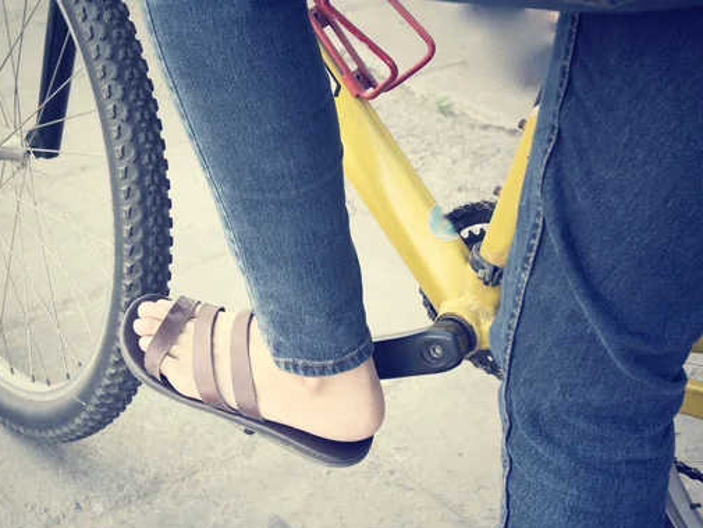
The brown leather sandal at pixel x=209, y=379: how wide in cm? 9.4
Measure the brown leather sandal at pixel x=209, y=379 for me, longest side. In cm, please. 24.0
